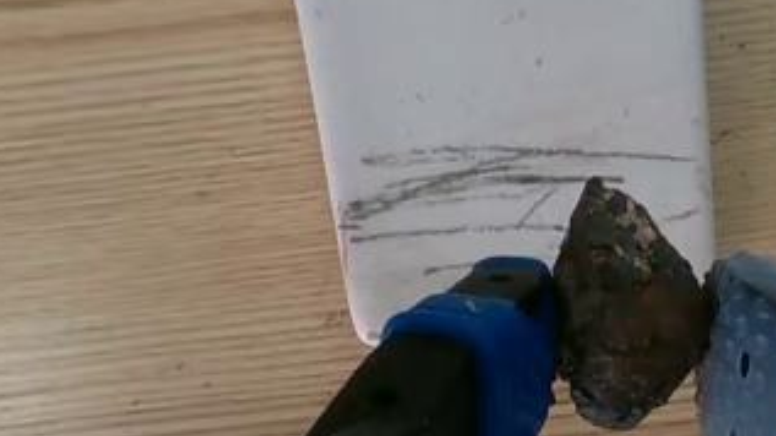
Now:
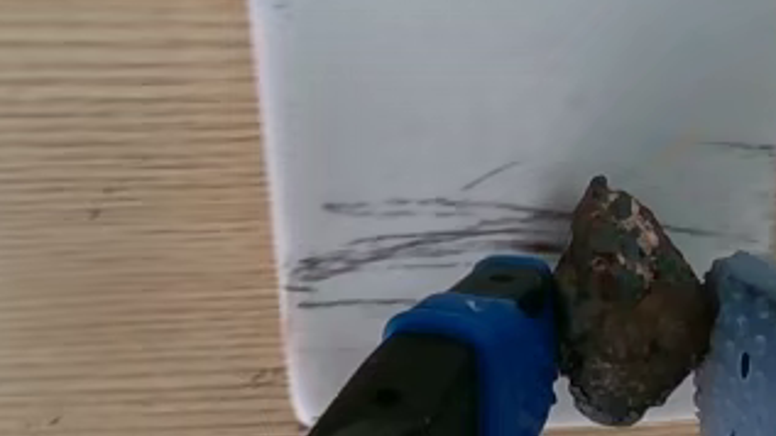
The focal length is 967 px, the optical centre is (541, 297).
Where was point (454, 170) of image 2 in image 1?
[454, 123]
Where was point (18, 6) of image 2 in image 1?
[142, 44]
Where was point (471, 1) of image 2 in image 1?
out of view
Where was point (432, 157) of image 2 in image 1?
[437, 116]
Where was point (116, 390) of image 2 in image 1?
[224, 338]
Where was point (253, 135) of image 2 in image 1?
[311, 123]
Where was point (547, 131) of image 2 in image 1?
[519, 86]
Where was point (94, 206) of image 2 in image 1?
[201, 190]
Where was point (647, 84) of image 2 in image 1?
[589, 43]
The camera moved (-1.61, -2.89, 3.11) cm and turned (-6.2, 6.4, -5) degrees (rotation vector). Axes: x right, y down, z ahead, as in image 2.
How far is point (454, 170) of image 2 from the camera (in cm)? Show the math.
Same point in image 1: (454, 123)
Lens distortion: small
Without the rotation = (454, 123) rotated by (6.2, -6.4, 5) degrees = (361, -3)
Shift in y = -3 - 170 = -173 px
Pixels from centre = -3 - 297 = -300 px
Depth = (focal length · move down - pixels from centre · move ahead) / shift = (967 · (-2.89) - (-300) · 3.11) / (-173) = (-2794.63 - (-933)) / (-173) = -1861.63 / (-173) = 10.8 cm
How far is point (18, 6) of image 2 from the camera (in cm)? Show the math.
Same point in image 1: (142, 44)
Lens distortion: small
Without the rotation = (142, 44) rotated by (6.2, -6.4, 5) degrees = (22, -132)
Shift in y = -132 - 6 = -138 px
Pixels from centre = -132 - 297 = -429 px
Depth = (focal length · move down - pixels from centre · move ahead) / shift = (967 · (-2.89) - (-429) · 3.11) / (-138) = (-2794.63 - (-1334.19)) / (-138) = -1460.44 / (-138) = 10.6 cm
